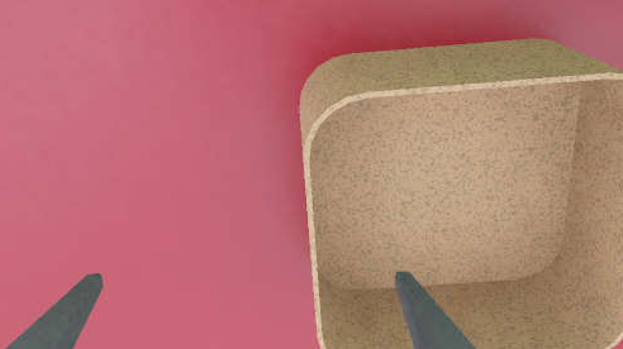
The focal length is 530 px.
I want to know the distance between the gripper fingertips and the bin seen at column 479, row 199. 19.3 centimeters
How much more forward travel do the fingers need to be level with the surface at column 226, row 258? 15.0 centimeters
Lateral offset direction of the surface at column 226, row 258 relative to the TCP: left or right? left
